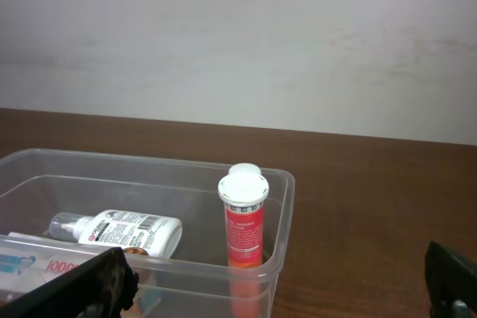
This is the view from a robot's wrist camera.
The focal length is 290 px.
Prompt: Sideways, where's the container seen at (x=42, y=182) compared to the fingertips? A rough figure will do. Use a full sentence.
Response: Measured left/right from the fingertips, the container seen at (x=42, y=182) sits 27 cm to the left.

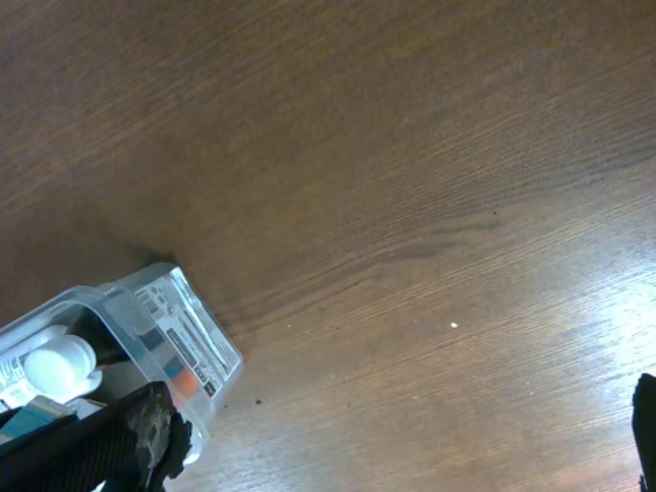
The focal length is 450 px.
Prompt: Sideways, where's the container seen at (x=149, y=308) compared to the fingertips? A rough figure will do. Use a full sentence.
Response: Measured left/right from the fingertips, the container seen at (x=149, y=308) sits 16 cm to the left.

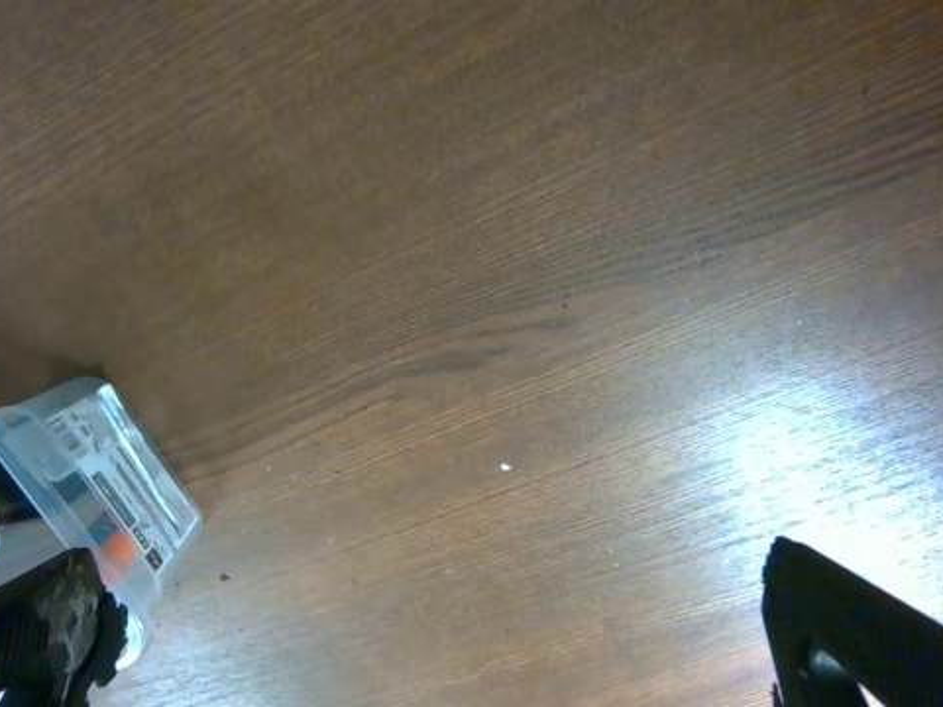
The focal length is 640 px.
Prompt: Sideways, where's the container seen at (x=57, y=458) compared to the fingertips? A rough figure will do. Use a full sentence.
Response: Measured left/right from the fingertips, the container seen at (x=57, y=458) sits 16 cm to the left.

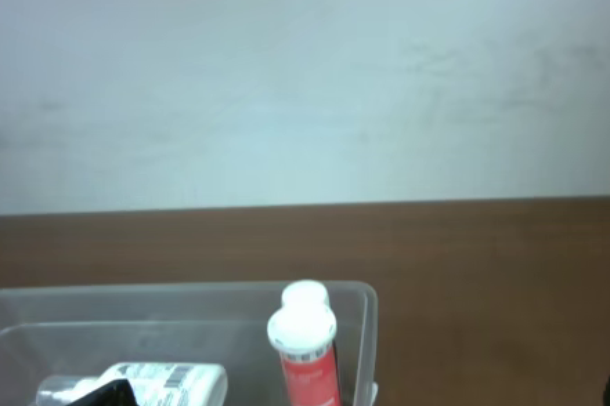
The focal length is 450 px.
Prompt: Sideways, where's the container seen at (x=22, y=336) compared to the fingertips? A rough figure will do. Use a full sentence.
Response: Measured left/right from the fingertips, the container seen at (x=22, y=336) sits 28 cm to the left.

